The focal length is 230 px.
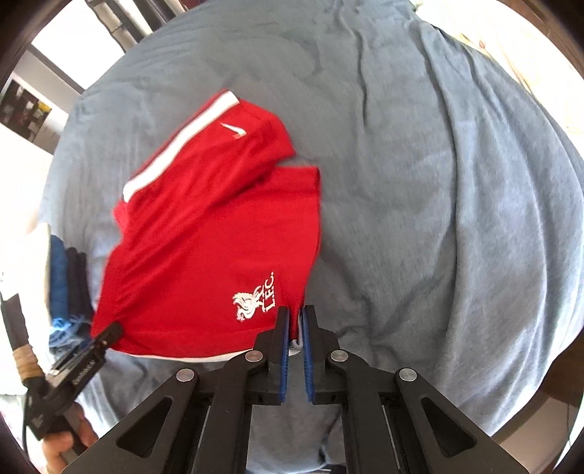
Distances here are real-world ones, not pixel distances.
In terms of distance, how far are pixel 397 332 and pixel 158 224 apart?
0.988 feet

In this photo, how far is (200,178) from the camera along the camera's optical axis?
25.5 centimetres

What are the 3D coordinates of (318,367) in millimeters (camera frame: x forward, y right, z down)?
(73, 8, 42)

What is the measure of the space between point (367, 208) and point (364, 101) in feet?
0.509

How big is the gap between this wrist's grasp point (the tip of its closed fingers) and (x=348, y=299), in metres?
0.082

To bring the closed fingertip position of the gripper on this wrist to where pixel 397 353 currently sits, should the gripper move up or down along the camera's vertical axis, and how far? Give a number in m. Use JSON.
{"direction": "down", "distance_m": 0.059}

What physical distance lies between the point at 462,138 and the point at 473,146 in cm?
1.7

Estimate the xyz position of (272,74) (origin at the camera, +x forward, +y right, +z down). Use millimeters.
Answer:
(289, -37, -288)

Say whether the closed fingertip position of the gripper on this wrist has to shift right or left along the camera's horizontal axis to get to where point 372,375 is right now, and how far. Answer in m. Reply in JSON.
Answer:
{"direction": "right", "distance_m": 0.025}

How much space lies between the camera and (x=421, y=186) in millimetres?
200

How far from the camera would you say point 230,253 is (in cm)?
22.8

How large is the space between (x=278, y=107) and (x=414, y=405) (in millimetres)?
333

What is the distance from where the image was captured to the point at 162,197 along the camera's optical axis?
263mm

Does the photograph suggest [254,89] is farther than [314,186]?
Yes

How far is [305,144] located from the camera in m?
0.247

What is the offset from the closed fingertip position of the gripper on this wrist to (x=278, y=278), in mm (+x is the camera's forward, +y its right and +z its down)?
(73, -16, -11)

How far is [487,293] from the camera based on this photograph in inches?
5.95

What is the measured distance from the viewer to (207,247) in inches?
9.24

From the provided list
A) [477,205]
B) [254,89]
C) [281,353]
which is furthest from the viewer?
[254,89]

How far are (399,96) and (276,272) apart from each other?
27.6cm

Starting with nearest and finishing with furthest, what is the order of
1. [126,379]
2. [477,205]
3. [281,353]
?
[281,353] < [477,205] < [126,379]

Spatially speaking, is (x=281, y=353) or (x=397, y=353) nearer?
(x=281, y=353)

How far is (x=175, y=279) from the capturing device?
23.3 cm

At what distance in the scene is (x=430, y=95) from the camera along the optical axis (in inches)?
8.63

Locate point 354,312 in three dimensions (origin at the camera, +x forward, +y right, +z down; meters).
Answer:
(0.188, 0.052, 0.055)

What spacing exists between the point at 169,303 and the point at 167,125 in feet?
1.004

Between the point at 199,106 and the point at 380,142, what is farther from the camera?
the point at 199,106
